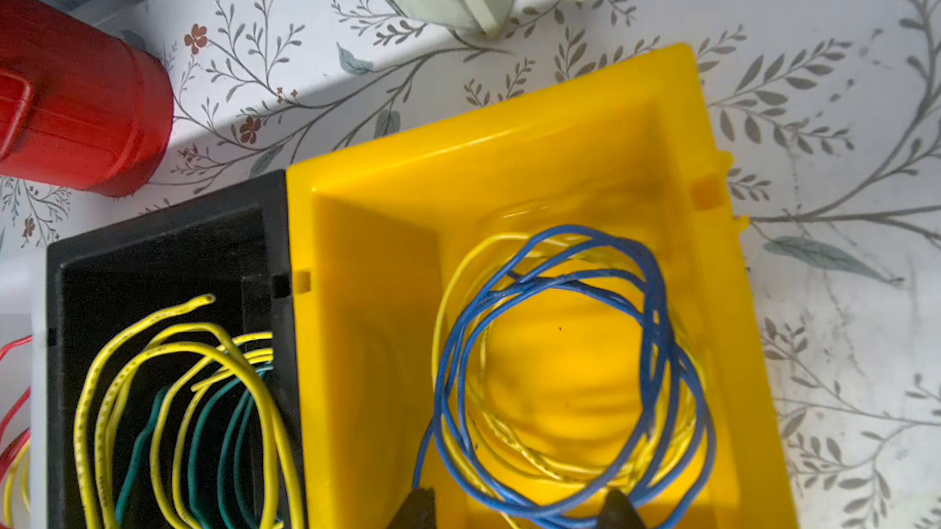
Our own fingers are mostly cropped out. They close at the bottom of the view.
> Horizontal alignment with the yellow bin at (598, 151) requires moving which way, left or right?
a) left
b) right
b
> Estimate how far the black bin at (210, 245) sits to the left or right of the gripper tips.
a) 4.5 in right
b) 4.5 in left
b
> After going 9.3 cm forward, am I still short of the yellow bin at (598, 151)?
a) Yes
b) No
b
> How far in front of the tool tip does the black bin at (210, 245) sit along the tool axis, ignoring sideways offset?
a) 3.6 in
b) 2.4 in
a
